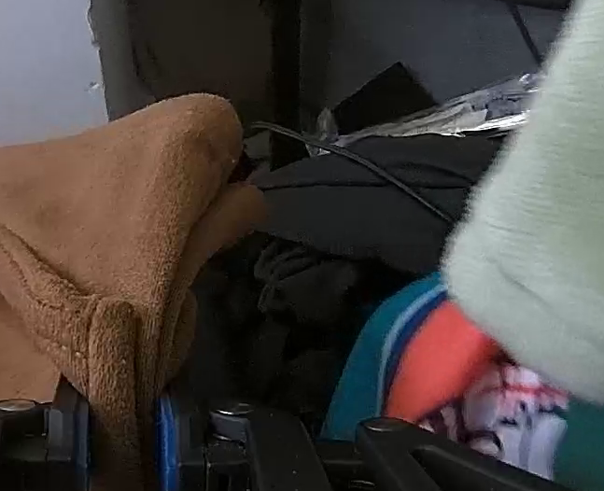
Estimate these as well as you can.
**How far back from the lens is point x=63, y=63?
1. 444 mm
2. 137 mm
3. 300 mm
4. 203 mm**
3

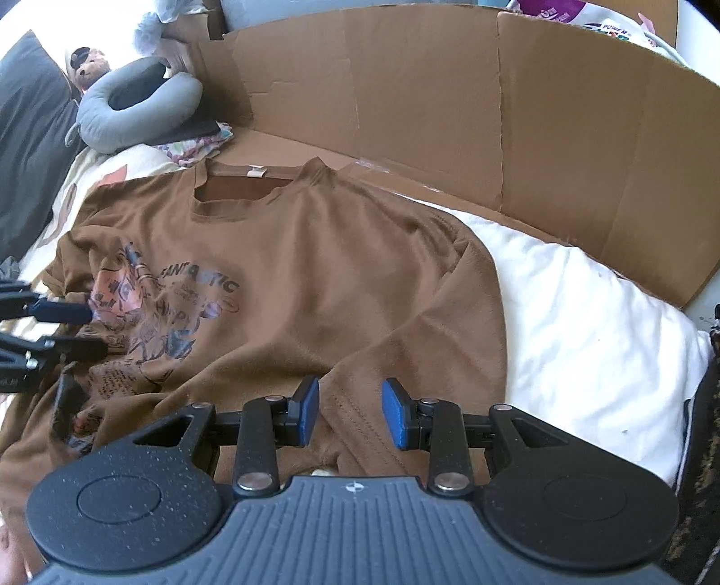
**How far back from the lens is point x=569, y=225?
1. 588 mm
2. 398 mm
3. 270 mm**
3

